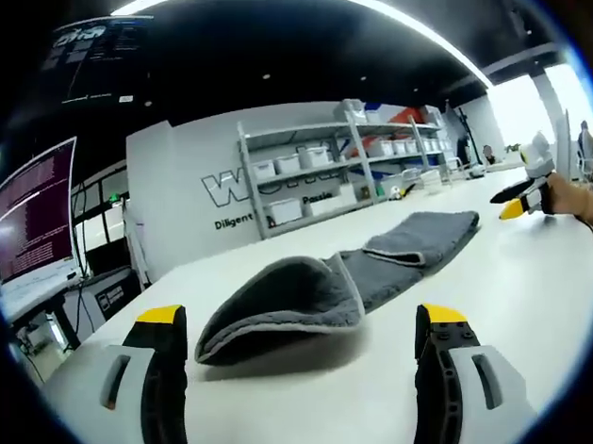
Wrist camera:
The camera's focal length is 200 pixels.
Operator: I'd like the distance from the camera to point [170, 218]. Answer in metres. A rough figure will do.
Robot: 2.26 metres, roughly.
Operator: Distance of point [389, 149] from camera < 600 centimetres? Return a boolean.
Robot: True
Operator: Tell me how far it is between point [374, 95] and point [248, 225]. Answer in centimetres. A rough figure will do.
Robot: 337 centimetres or so.
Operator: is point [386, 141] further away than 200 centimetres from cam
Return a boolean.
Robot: True
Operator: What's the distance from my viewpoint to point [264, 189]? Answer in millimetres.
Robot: I'd estimate 2719 millimetres.
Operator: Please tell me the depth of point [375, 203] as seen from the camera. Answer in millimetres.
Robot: It's about 2515 millimetres away.
